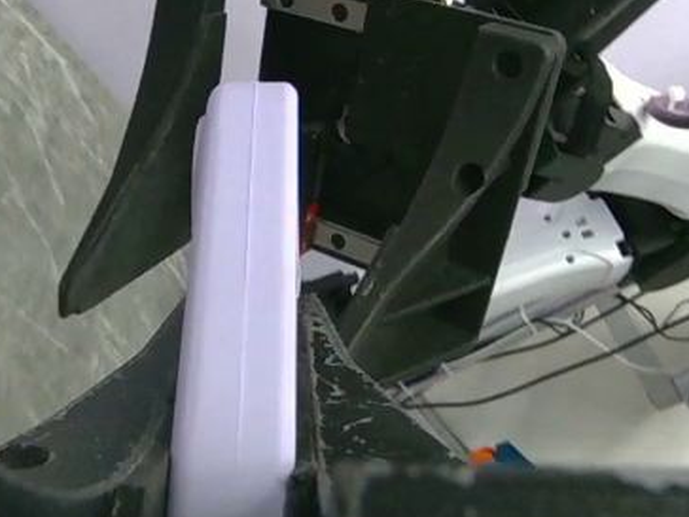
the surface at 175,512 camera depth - 73 millimeters
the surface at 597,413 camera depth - 1177 millimeters
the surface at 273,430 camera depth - 77 millimeters
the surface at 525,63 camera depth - 221 millimeters
